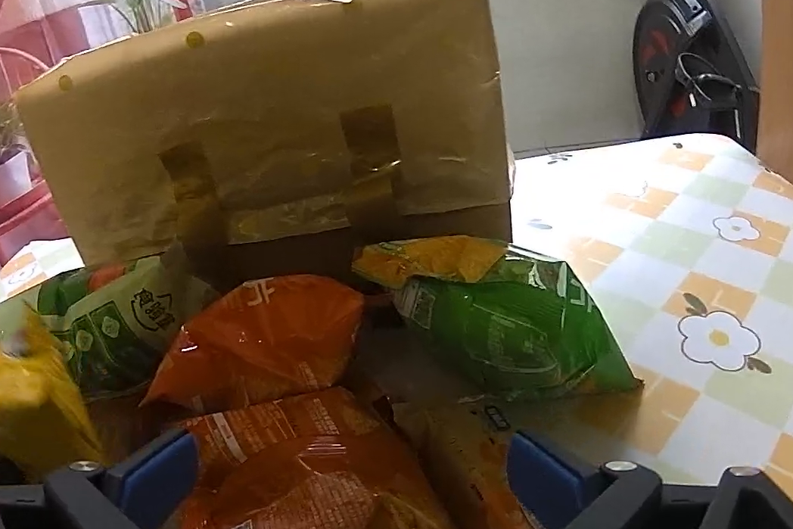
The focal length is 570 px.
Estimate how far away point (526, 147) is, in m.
1.80
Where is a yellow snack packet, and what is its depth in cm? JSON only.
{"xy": [14, 404], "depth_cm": 15.6}
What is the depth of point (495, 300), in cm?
23.9
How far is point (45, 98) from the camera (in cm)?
30.3
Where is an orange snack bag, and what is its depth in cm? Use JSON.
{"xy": [279, 336], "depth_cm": 25.8}
